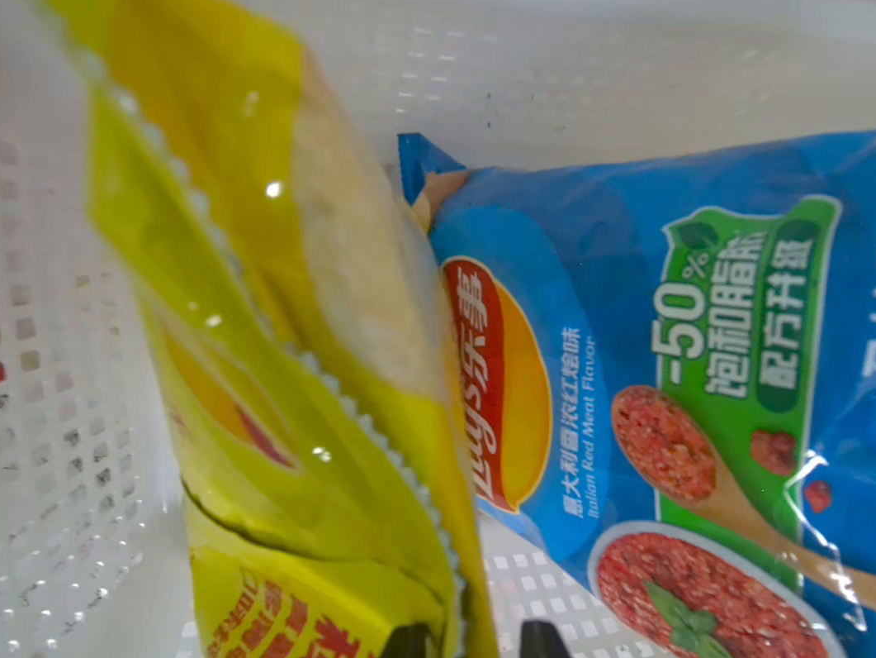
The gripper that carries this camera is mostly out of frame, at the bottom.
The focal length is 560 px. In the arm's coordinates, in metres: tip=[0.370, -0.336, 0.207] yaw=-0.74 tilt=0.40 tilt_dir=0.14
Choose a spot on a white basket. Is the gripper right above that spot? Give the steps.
White basket: at (536, 56)
Going straight down, the gripper lands at: (474, 657)
Gap right in the picture ≈ 0.047 m
Gap up in the picture ≈ 0.120 m
Picture right, in the arm's axes = (cos(yaw), sin(yaw)) = (cos(-0.74), sin(-0.74)) = (0.738, -0.674)
Picture up, in the arm's axes = (-sin(yaw), cos(yaw)) = (0.674, 0.738)
Move = gap right · picture right + gap up · picture up = 0.047 · (0.738, -0.674) + 0.120 · (0.674, 0.738) = (0.116, 0.057) m
Target = tip + move = (0.370, -0.336) + (0.116, 0.057) = (0.486, -0.279) m
Length of the move = √(0.116² + 0.057²) = 0.129 m
Lined up (within 0.02 m)? 0.129 ≥ 0.02, so no
